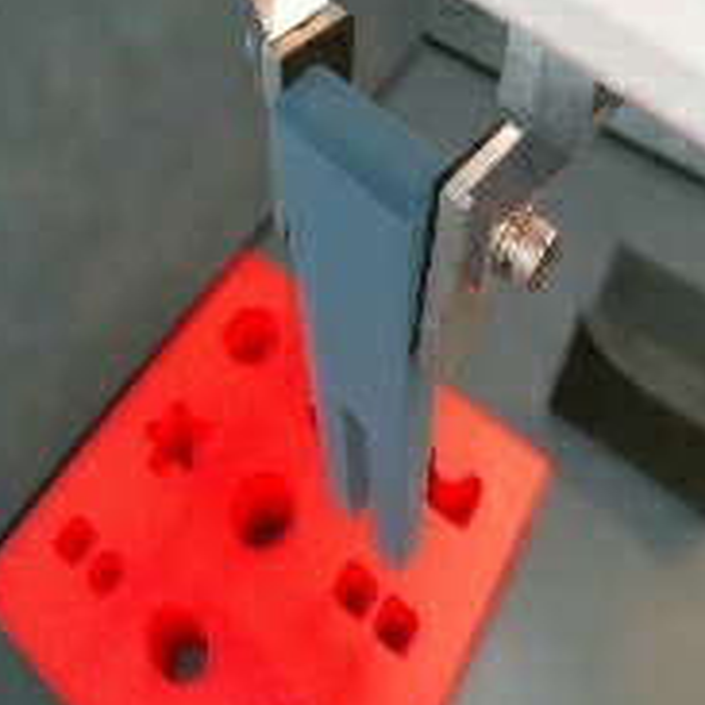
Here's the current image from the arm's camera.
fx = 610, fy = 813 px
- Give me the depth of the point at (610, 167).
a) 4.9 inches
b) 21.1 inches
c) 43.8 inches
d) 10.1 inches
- b) 21.1 inches
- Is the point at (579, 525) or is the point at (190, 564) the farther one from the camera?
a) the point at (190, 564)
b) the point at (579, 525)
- b) the point at (579, 525)
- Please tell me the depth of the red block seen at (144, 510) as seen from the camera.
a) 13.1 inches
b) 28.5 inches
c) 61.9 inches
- a) 13.1 inches
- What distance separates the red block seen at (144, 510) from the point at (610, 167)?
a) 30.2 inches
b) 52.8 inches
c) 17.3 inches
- c) 17.3 inches
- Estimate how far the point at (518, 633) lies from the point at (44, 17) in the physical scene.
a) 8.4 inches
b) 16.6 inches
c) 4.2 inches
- b) 16.6 inches
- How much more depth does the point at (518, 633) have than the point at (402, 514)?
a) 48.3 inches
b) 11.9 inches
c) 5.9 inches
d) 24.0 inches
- c) 5.9 inches
